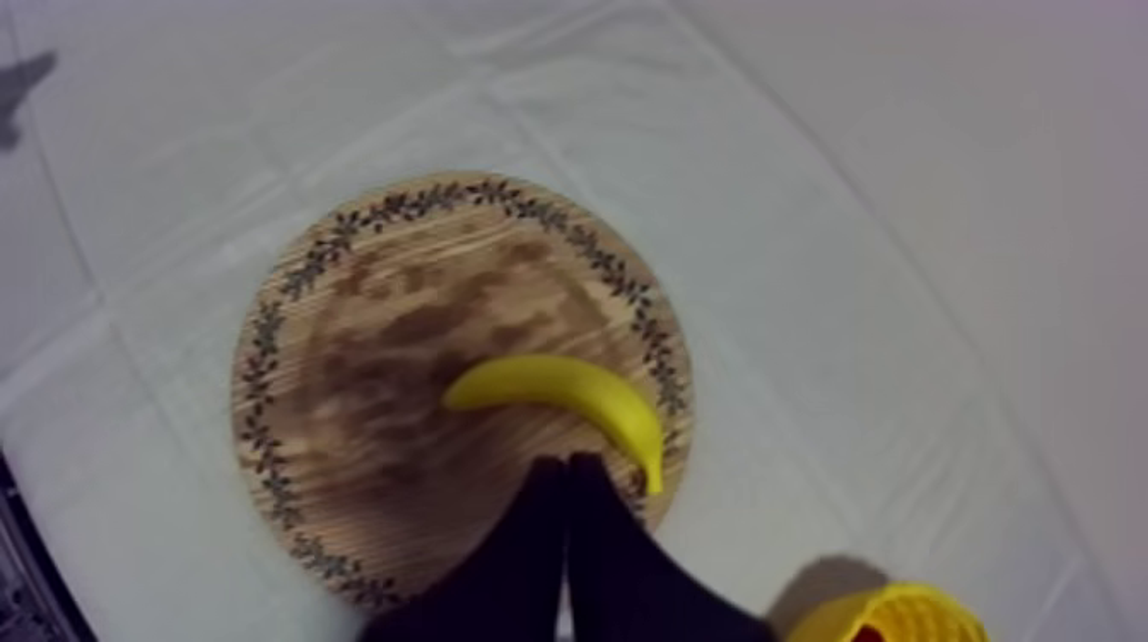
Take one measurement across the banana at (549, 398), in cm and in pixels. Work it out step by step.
Real size ≈ 12.3 cm
Edges: (475, 366), (660, 446)
Size in the image = sqrt((660 - 475)^2 + (446 - 366)^2) = 202 px
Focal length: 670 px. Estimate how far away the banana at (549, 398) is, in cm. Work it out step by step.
Depth = focal length * real size / size in the image = 670 * 12.3 / 202 = 40.8 cm
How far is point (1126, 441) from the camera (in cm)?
47.5
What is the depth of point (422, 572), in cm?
37.7
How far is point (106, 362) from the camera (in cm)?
36.7
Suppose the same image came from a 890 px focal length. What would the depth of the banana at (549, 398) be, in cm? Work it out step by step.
Depth = focal length * real size / size in the image = 890 * 12.3 / 202 = 54.2 cm
